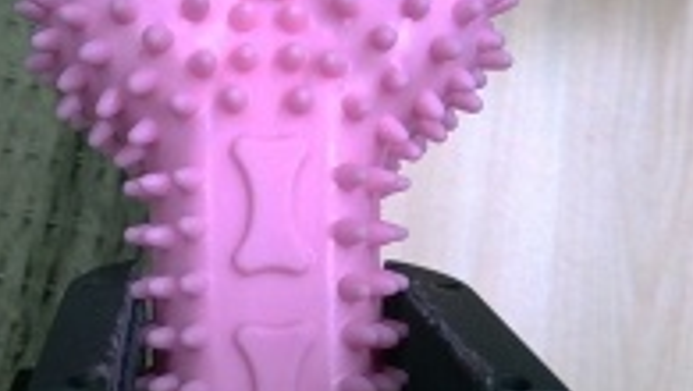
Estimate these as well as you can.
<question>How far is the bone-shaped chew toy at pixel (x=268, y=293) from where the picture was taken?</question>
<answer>3 inches</answer>
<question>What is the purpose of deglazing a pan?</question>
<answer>Deglazing uses liquid to loosen the browned bits in a pan so that they may flavour a sauce.</answer>
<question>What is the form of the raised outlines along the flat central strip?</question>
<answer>They are roughly rectangular with inward-curving sides.</answer>
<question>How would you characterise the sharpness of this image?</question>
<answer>The image is somewhat soft and lacks fine detail.</answer>
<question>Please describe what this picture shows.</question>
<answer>The picture shows a pink object covered in rounded spikes, positioned by black gripper parts, with a dark green surface on the left and a pale surface on the right.</answer>
